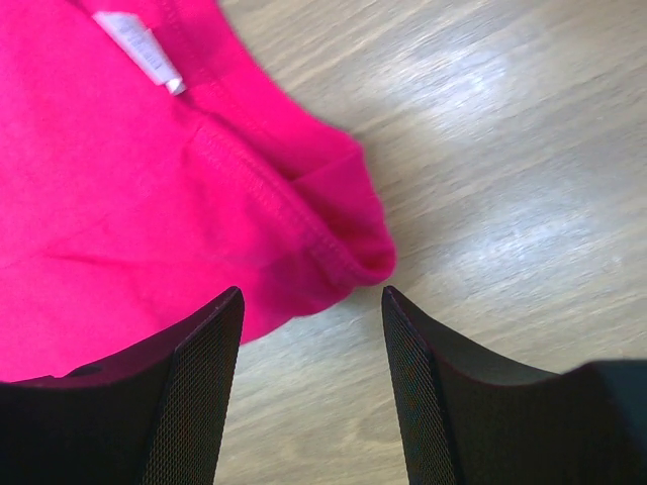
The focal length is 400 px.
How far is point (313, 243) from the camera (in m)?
0.15
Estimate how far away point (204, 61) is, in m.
0.15
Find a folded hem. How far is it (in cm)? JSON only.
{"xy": [321, 239], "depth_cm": 15.2}
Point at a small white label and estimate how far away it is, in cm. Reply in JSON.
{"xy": [141, 51], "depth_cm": 14.2}
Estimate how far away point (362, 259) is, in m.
0.16
